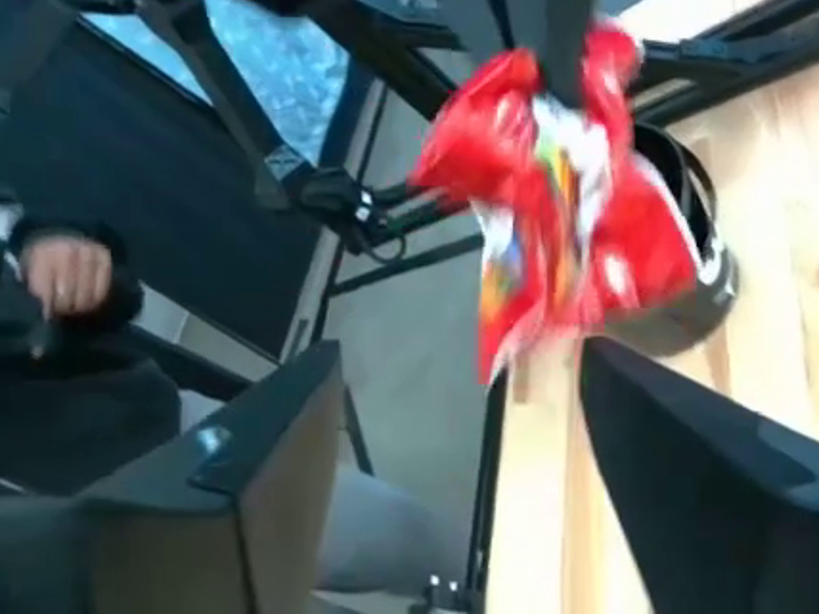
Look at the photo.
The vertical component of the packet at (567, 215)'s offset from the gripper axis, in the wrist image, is 25 millimetres up.
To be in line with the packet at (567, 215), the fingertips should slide 16 millimetres to the right.
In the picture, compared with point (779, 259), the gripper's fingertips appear lower.
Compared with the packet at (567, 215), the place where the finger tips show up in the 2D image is lower.
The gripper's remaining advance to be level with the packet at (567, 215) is 11 millimetres.
